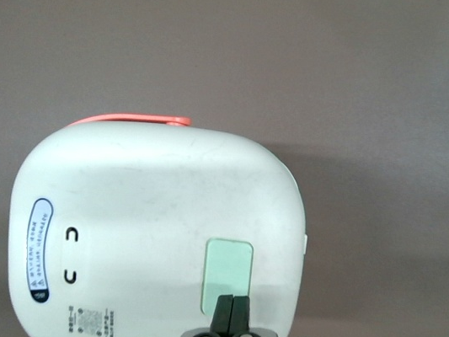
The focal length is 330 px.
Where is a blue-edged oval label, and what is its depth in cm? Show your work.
Location: (41, 249)
Edges: (36, 300), (41, 198)
Size in pixels = sqrt((41 - 36)^2 + (300 - 198)^2) = 102 px
Actual size ≈ 6.2 cm
Distance = focal length * actual size / size in pixels = 330 * 6.2 / 102 = 20.1 cm
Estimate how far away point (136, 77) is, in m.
0.368
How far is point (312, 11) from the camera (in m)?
0.335
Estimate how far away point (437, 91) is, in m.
0.324
